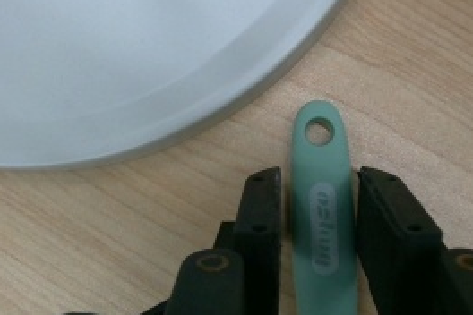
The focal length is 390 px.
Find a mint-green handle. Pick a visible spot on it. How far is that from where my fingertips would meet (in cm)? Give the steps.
Where the fingertips would meet: pixel (318, 197), depth ≈ 11.2 cm
Mint-green handle: pixel (321, 169), depth ≈ 9.0 cm
Forward = object depth - fingertip depth = 9.0 - 11.2 = -2.2 cm
Right of the fingertips ≈ -0.1 cm
Down from the fingertips ≈ -0.8 cm
Distance = √(forward² + right² + down²) = √((-2.2)² + (-0.1)² + (-0.8)²) = 2.3 cm
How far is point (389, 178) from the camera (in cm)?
8.7
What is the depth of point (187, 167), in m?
0.113
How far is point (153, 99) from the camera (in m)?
0.104
